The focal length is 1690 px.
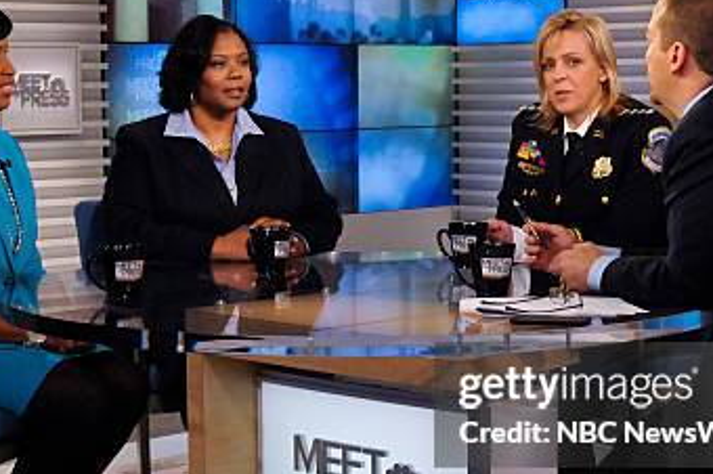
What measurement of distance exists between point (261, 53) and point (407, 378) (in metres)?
6.47

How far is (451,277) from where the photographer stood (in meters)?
3.59

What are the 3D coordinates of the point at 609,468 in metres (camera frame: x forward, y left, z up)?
(3.32, -0.50, -0.45)

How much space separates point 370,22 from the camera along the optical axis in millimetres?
9954

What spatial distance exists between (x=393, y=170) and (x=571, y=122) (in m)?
6.20

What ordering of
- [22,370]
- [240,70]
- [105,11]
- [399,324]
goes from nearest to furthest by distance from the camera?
[399,324] → [22,370] → [240,70] → [105,11]

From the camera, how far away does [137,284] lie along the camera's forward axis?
3367mm

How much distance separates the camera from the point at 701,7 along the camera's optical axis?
308 cm

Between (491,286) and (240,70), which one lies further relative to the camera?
(240,70)

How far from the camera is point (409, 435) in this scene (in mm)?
2920

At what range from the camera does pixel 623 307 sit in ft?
9.87

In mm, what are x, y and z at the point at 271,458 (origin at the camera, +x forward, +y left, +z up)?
(3198, 161, -420)

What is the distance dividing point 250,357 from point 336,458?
25cm

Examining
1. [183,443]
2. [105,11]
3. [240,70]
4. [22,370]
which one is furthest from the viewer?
[105,11]

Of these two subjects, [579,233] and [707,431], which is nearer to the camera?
[707,431]

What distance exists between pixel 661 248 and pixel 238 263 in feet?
3.16

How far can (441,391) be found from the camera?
2912mm

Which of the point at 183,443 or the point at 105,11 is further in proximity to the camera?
the point at 105,11

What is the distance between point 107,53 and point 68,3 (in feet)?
1.23

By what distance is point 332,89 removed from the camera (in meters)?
9.78

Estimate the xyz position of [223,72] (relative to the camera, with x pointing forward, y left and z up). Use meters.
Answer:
(4.10, 0.32, 0.40)

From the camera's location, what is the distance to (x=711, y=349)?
3012 mm

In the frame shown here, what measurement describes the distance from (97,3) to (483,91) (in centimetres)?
283
